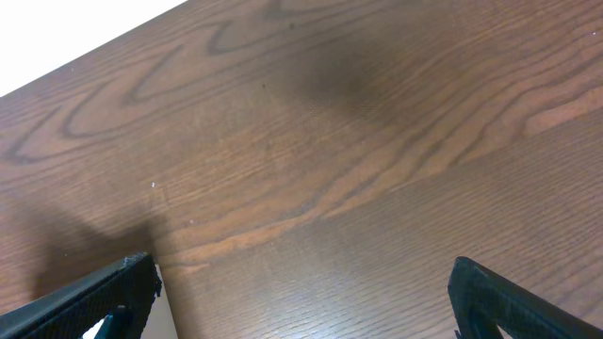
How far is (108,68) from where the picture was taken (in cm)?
42.9

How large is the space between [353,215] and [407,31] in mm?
220

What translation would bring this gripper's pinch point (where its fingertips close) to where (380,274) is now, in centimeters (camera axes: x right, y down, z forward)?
(8.3, 7.3, 21.4)

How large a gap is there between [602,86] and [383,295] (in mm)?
299

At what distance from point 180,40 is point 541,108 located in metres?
0.435

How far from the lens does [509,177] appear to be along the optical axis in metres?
0.301

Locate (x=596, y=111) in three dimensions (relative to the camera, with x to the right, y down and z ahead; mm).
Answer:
(292, -55, 297)

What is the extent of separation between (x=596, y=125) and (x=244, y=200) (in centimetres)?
36.5

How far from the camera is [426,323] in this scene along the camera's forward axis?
0.957 feet

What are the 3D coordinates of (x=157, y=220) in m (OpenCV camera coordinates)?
(-0.171, 0.064, 0.369)

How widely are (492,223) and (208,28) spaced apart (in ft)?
1.338

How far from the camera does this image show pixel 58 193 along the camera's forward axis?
406 millimetres

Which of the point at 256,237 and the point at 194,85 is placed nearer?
the point at 256,237

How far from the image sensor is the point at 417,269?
0.302m

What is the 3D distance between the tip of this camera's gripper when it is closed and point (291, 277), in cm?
24.4

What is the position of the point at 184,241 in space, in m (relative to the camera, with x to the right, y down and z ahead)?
(-0.134, 0.086, 0.357)

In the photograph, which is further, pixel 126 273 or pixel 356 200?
pixel 356 200

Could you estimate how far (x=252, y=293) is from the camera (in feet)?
1.083

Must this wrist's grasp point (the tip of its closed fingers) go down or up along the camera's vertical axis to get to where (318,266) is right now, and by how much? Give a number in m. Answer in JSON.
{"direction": "down", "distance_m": 0.068}

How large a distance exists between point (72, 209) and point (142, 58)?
222 millimetres

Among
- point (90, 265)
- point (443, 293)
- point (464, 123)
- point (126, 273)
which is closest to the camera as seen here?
point (126, 273)

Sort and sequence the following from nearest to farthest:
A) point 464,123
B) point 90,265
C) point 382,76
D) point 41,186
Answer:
point 464,123, point 382,76, point 90,265, point 41,186

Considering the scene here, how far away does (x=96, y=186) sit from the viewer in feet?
1.300

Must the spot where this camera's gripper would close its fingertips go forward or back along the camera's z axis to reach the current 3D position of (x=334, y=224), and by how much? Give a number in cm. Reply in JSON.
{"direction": "forward", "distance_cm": 23.2}

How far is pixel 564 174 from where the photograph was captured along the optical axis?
29.2cm

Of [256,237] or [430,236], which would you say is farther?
[256,237]

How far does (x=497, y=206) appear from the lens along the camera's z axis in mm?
298
